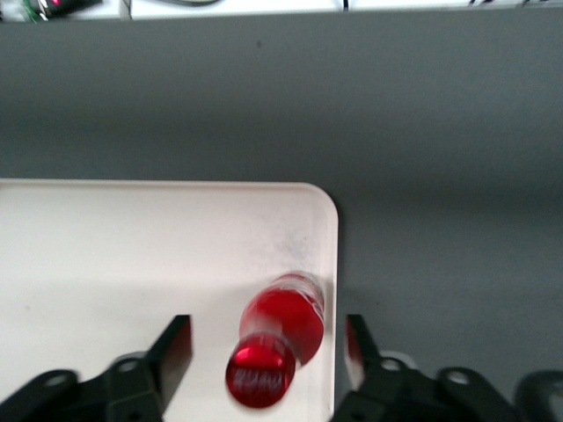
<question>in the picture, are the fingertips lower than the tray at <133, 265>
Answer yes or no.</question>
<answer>yes</answer>
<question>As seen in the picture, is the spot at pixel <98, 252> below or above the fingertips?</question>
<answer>above</answer>
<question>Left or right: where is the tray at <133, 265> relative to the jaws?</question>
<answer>left</answer>
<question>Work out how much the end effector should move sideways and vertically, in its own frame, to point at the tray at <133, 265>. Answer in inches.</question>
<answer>left: 5.5, down: 0.8</answer>
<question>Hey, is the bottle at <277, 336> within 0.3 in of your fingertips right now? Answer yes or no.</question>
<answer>no</answer>
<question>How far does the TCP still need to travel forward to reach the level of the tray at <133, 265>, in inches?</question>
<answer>6.8</answer>
